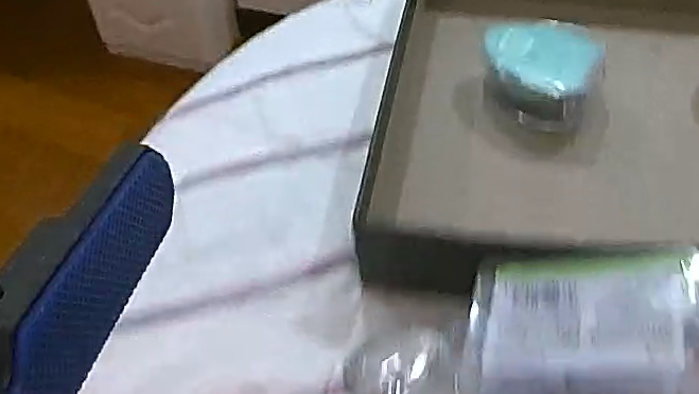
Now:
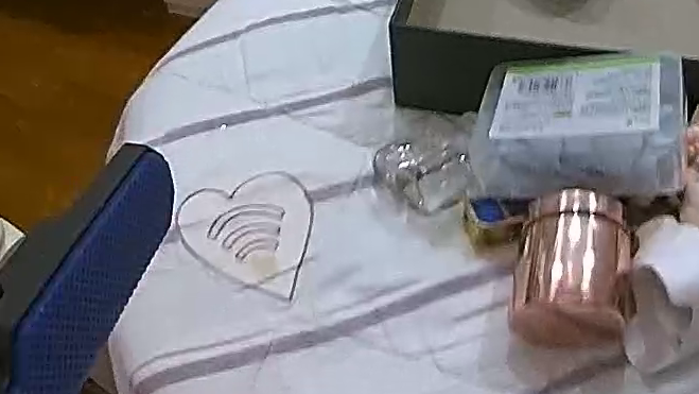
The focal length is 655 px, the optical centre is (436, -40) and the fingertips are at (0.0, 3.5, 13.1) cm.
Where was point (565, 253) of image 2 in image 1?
out of view
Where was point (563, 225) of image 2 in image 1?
out of view
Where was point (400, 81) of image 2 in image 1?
[369, 270]
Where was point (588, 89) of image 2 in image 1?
[596, 306]
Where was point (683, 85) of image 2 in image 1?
out of view
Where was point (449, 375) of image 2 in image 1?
out of view
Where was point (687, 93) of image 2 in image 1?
out of view
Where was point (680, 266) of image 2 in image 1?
out of view
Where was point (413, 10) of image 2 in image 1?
[376, 186]
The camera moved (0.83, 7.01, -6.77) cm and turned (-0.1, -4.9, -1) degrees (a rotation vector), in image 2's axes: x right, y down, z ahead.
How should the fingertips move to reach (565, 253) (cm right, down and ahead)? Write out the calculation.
Match in image 1: out of view, so can't triangulate
Depth ≈ 22.4 cm
Right of the camera ≈ 4.8 cm
Down from the camera ≈ 11.0 cm
Offset = (right, down, depth) - fingertips = (4.8, 11.0, 22.4) - (0.0, 3.5, 13.1) = (4.8, 7.5, 9.3) cm
Between the fingers? no
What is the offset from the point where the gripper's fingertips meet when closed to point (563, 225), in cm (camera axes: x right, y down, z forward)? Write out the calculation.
Match in image 1: out of view, so can't triangulate
Depth ≈ 23.5 cm
Right of the camera ≈ 4.9 cm
Down from the camera ≈ 10.3 cm
Offset = (right, down, depth) - fingertips = (4.9, 10.3, 23.5) - (0.0, 3.5, 13.1) = (4.9, 6.8, 10.4) cm
Between the fingers? no
